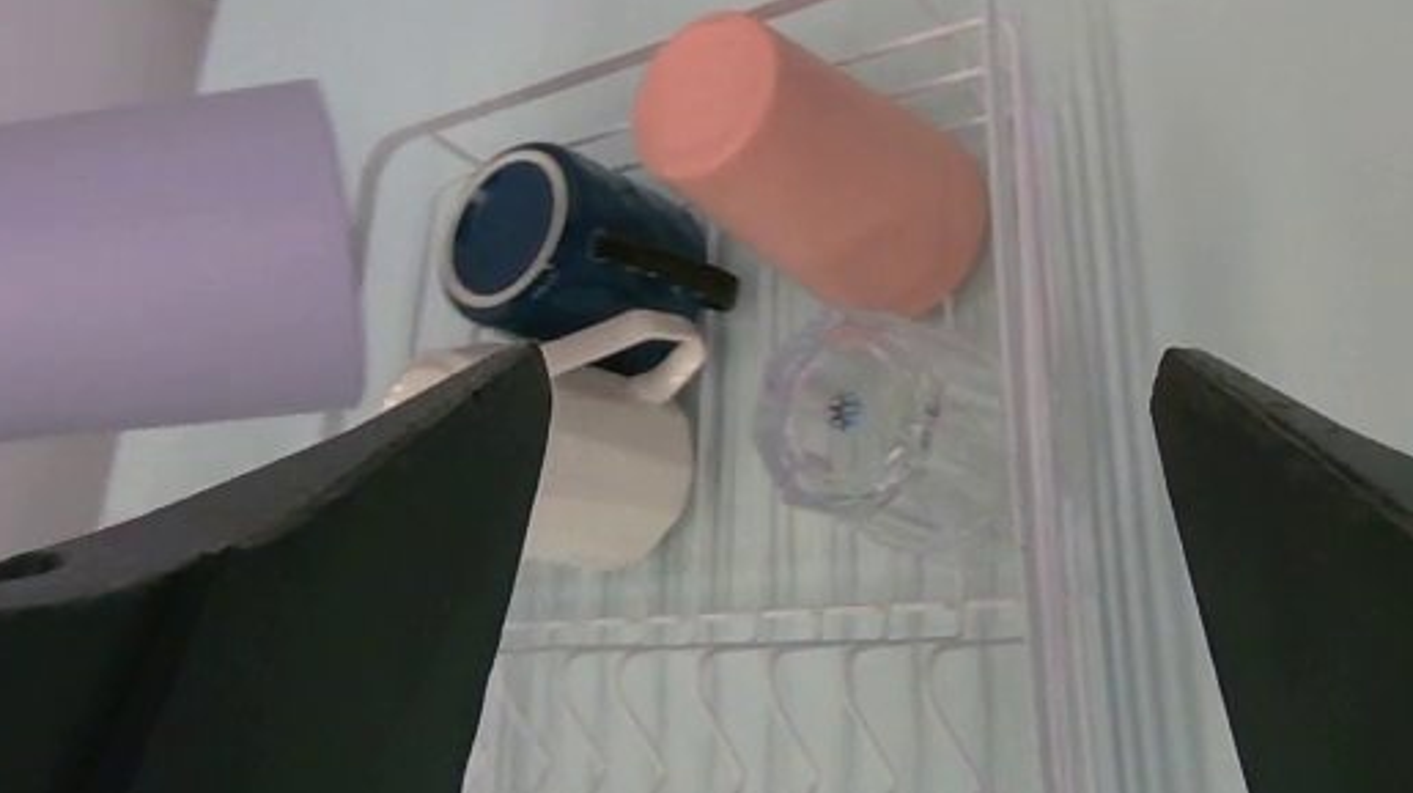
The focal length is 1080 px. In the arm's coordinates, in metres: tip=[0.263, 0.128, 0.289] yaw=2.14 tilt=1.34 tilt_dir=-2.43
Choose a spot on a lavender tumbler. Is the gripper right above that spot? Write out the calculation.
Lavender tumbler: at (160, 248)
Spot straight below the gripper: (1260, 566)
Gap right in the picture ≈ -0.167 m
Gap up in the picture ≈ 0.050 m
Picture right, in the arm's axes = (cos(yaw), sin(yaw)) = (cos(2.14), sin(2.14)) = (-0.539, 0.842)
Picture up, in the arm's axes = (-sin(yaw), cos(yaw)) = (-0.842, -0.539)
Move = gap right × picture right + gap up × picture up = -0.167 × (-0.539, 0.842) + 0.050 × (-0.842, -0.539) = (0.048, -0.168) m
Target = tip + move = (0.263, 0.128) + (0.048, -0.168) = (0.311, -0.040) m
Distance to move = √(0.048² + (-0.168)²) = 0.175 m
Lined up (within 0.02 m)? 0.175 ≥ 0.02, so no
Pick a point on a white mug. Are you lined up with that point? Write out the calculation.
White mug: at (615, 476)
Spot straight below the gripper: (1260, 566)
Gap right in the picture ≈ -0.225 m
Gap up in the picture ≈ 0.043 m
Picture right, in the arm's axes = (cos(yaw), sin(yaw)) = (cos(2.14), sin(2.14)) = (-0.539, 0.842)
Picture up, in the arm's axes = (-sin(yaw), cos(yaw)) = (-0.842, -0.539)
Move = gap right × picture right + gap up × picture up = -0.225 × (-0.539, 0.842) + 0.043 × (-0.842, -0.539) = (0.085, -0.213) m
Target = tip + move = (0.263, 0.128) + (0.085, -0.213) = (0.348, -0.085) m
Distance to move = √(0.085² + (-0.213)²) = 0.229 m
Lined up (within 0.02 m)? 0.229 ≥ 0.02, so no
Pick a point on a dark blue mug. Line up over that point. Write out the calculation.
Dark blue mug: at (555, 242)
Spot straight below the gripper: (1260, 566)
Gap right in the picture ≈ -0.226 m
Gap up in the picture ≈ 0.128 m
Picture right, in the arm's axes = (cos(yaw), sin(yaw)) = (cos(2.14), sin(2.14)) = (-0.539, 0.842)
Picture up, in the arm's axes = (-sin(yaw), cos(yaw)) = (-0.842, -0.539)
Move = gap right × picture right + gap up × picture up = -0.226 × (-0.539, 0.842) + 0.128 × (-0.842, -0.539) = (0.014, -0.259) m
Target = tip + move = (0.263, 0.128) + (0.014, -0.259) = (0.277, -0.131) m
Distance to move = √(0.014² + (-0.259)²) = 0.259 m
Lined up already (within 0.02 m)? 0.259 ≥ 0.02, so no
